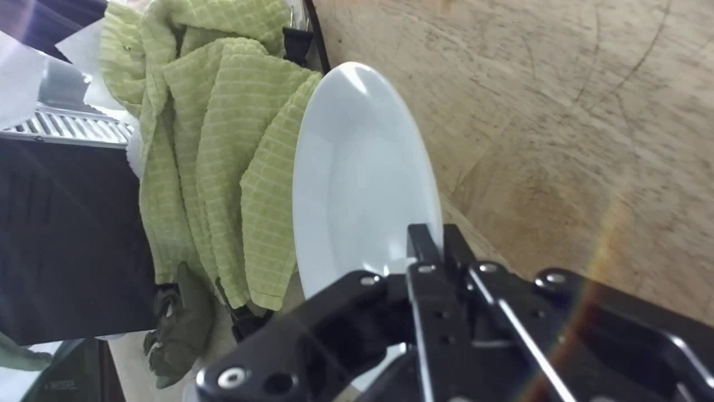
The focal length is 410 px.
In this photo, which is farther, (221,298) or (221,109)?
(221,298)

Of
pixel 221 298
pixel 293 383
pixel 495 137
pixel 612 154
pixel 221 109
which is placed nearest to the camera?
pixel 293 383

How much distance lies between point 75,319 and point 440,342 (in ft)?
1.476

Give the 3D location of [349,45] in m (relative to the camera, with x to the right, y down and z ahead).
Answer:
(-0.008, -0.127, 0.328)

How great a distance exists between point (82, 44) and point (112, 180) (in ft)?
0.381

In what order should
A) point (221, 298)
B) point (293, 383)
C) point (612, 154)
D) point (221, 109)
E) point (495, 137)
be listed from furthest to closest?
point (221, 298) → point (221, 109) → point (495, 137) → point (612, 154) → point (293, 383)

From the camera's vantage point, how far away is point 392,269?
220mm

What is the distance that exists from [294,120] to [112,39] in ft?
0.545

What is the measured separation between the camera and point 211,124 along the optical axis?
0.331 m

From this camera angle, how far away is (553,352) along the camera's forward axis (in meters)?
0.084

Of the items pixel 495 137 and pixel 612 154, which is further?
pixel 495 137

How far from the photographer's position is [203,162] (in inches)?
13.44

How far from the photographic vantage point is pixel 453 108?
266 mm

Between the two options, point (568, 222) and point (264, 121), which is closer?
point (568, 222)

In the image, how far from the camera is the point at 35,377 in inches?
42.67

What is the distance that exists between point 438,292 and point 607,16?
18.6cm

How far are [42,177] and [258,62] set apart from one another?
203 millimetres

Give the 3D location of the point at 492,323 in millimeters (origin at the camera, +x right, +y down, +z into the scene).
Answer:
(36, 32, 109)

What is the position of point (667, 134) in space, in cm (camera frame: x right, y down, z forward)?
(14.5, -3.2, 19.2)

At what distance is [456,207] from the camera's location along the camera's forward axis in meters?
0.265

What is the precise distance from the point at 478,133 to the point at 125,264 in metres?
0.371

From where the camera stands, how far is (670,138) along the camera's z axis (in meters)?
0.191

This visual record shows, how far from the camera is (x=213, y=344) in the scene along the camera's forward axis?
0.470 m
